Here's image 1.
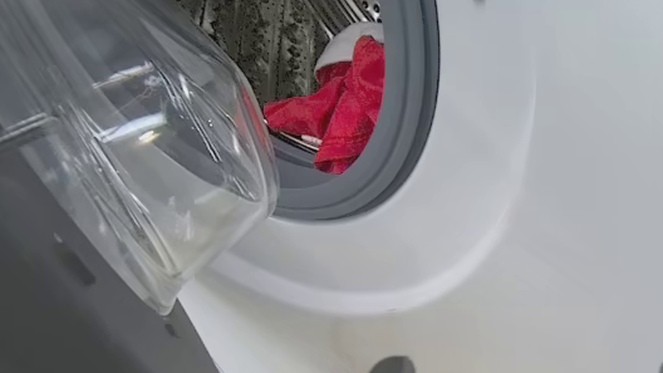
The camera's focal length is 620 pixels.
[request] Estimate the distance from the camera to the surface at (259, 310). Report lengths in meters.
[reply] 0.582
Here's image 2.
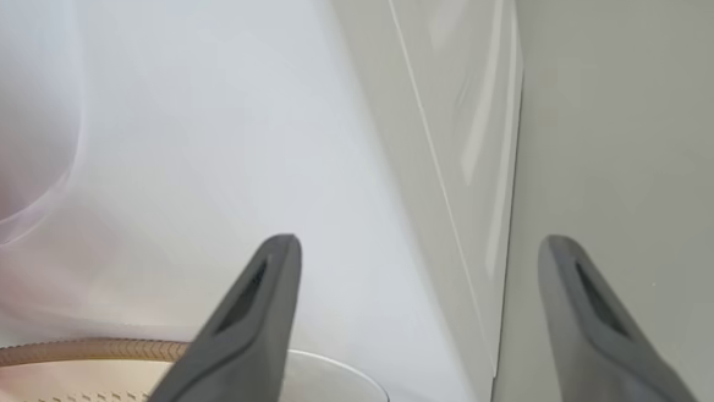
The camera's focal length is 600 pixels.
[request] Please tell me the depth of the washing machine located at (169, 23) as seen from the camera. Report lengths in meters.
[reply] 0.189
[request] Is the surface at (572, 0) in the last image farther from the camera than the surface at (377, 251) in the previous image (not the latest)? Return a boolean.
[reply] True
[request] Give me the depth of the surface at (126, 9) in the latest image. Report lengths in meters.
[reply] 0.188
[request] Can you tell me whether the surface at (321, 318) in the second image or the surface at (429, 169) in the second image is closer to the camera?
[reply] surface at (429, 169) in the second image
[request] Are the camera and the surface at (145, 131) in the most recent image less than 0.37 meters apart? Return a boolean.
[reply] True
